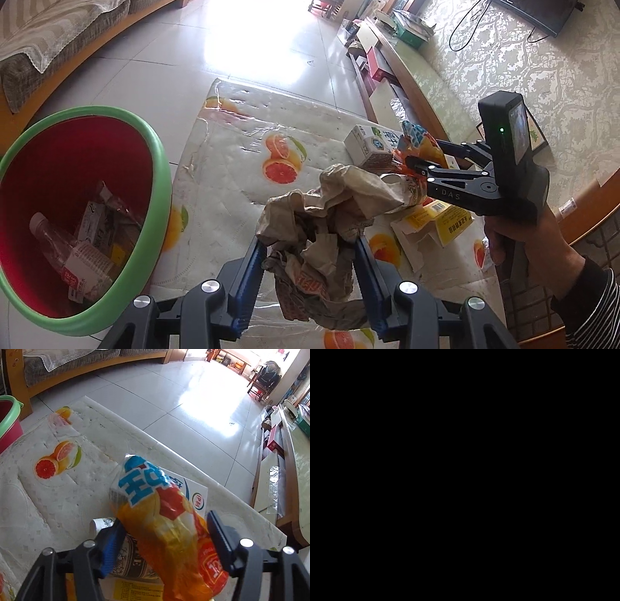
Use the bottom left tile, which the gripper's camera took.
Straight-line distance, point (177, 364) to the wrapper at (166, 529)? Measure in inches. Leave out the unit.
96.7
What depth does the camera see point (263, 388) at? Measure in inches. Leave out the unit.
74.5
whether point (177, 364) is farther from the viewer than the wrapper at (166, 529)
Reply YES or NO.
YES.
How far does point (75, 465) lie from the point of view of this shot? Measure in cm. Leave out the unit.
19.7
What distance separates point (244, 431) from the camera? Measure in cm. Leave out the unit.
124.9
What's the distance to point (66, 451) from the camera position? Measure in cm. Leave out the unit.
20.3
